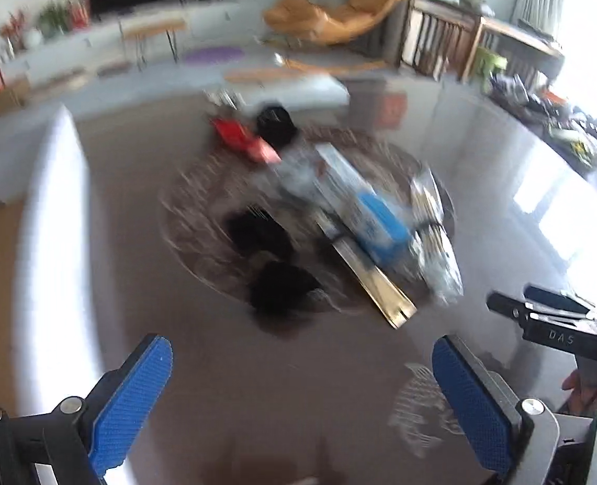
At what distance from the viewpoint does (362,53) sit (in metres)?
2.406

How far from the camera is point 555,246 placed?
1.240 ft

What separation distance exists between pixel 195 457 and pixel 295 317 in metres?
0.143

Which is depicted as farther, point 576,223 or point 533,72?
point 533,72

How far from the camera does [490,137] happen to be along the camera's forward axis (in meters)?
0.577

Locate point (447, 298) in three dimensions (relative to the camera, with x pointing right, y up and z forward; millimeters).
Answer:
(149, -55, 298)

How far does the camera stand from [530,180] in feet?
1.616

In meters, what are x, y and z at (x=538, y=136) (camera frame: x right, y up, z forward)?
(0.742, 0.336, 0.768)

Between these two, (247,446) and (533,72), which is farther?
(533,72)

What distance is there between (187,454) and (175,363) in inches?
2.95

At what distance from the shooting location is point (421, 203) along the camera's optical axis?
1.127ft

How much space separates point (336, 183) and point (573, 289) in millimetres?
360

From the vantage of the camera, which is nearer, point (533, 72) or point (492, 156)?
point (492, 156)

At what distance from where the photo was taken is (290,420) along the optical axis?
0.711 ft

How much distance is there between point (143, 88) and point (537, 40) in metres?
2.987

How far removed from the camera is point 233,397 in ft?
0.735

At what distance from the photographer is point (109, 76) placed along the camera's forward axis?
196.7cm
